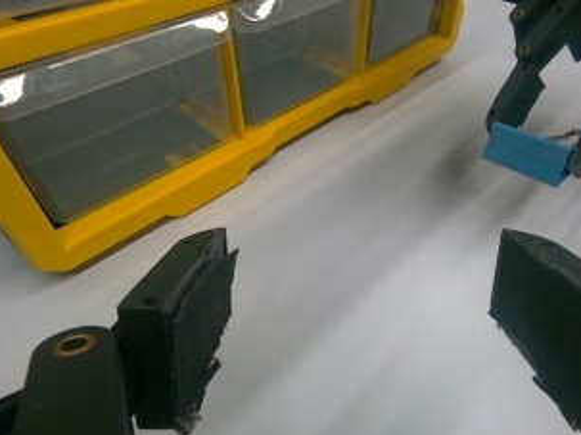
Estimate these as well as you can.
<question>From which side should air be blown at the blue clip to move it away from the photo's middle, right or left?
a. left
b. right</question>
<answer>a</answer>
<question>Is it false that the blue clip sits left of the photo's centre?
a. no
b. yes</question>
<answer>b</answer>
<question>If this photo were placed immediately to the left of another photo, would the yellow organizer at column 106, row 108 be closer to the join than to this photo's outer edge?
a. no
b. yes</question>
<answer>a</answer>
